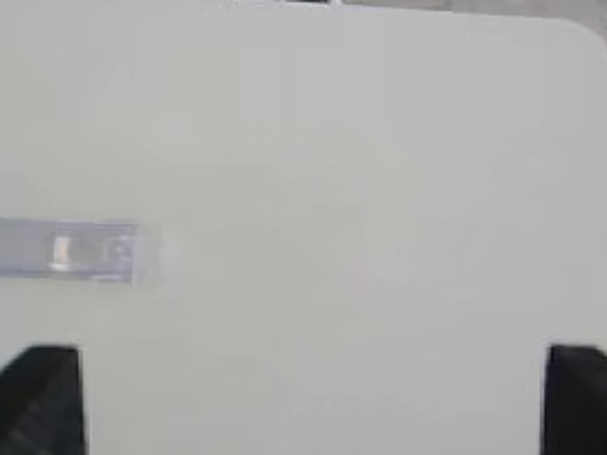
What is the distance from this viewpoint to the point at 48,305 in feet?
1.80

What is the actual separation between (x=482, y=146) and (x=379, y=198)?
0.08 meters

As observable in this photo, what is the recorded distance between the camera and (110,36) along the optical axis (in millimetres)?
674

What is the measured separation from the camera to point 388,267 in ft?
1.92

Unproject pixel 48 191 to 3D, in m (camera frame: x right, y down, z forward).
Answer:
(-0.138, -0.019, 0.592)

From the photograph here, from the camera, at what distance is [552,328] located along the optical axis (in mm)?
573

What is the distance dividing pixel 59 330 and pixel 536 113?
12.58 inches

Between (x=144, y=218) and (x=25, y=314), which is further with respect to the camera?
(x=144, y=218)

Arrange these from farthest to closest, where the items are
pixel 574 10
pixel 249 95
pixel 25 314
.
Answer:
1. pixel 574 10
2. pixel 249 95
3. pixel 25 314

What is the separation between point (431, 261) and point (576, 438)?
1.595 feet

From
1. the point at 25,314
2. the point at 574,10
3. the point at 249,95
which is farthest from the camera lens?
the point at 574,10

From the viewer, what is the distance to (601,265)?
0.60 m

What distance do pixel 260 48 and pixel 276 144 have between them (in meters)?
0.08

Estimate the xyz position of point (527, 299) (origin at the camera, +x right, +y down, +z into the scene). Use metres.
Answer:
(0.119, 0.038, 0.583)

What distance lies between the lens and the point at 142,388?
0.53 meters

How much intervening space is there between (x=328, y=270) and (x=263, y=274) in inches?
1.38

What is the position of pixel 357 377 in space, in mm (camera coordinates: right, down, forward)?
(27, 74, 542)

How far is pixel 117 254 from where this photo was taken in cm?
57.2

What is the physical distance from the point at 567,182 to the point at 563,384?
0.55 meters

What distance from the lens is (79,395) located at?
119 mm

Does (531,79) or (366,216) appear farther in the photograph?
(531,79)

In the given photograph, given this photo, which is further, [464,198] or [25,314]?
[464,198]

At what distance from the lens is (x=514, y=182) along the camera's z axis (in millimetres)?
635
